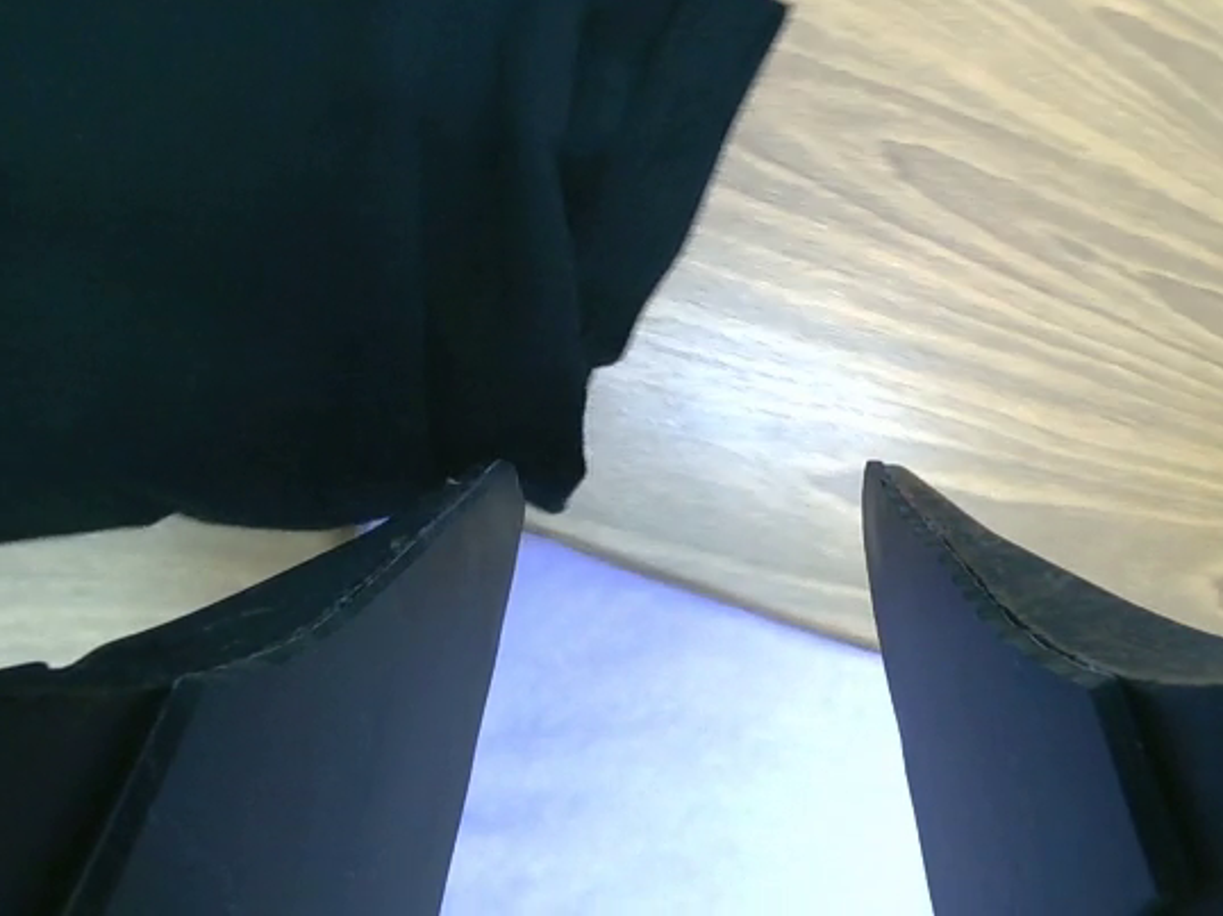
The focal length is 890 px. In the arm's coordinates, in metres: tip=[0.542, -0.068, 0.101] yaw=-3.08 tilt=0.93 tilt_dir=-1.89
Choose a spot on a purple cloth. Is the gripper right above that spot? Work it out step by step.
Purple cloth: at (689, 755)
Spot straight below the gripper: (584, 443)
Error right in the picture ~ 0.036 m
Error up in the picture ~ -0.090 m
Picture right, in the arm's axes = (cos(yaw), sin(yaw)) = (cos(-3.08), sin(-3.08)) = (-0.998, -0.062)
Picture up, in the arm's axes = (-sin(yaw), cos(yaw)) = (0.062, -0.998)
Move = error right * picture right + error up * picture up = 0.036 * (-0.998, -0.062) + (-0.090) * (0.062, -0.998) = (-0.042, 0.088) m
New position = tip + move = (0.542, -0.068) + (-0.042, 0.088) = (0.500, 0.020) m
Distance to move = sqrt((-0.042)**2 + 0.088**2) = 0.098 m
Lined up (within 0.02 m)? 0.098 >= 0.02, so no
